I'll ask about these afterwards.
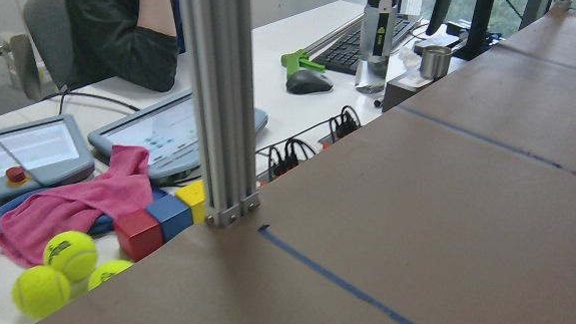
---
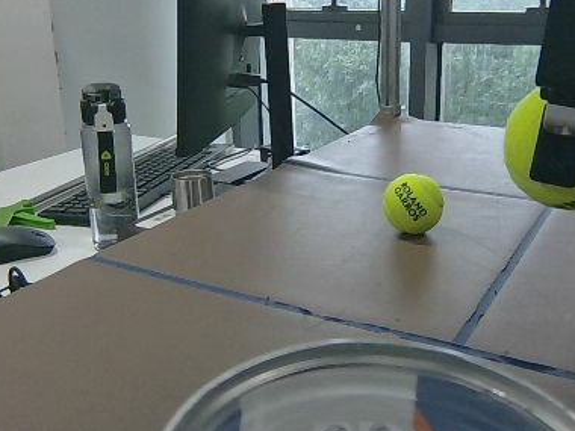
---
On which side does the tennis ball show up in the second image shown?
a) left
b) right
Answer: b
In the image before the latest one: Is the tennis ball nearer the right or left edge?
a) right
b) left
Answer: b
